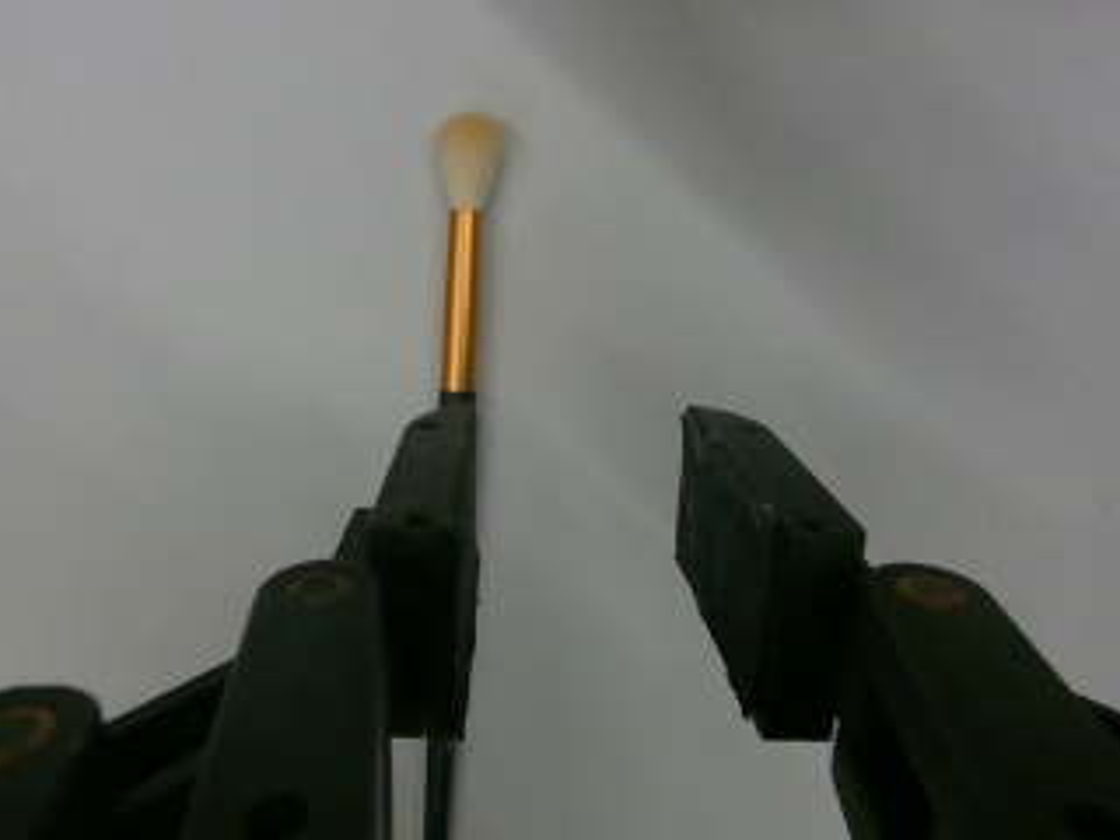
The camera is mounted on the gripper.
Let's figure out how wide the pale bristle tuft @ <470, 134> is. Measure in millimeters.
11 mm.

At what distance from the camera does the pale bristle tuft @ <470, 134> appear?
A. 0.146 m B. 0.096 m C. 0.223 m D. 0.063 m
A

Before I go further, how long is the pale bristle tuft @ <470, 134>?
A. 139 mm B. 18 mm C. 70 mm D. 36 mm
B

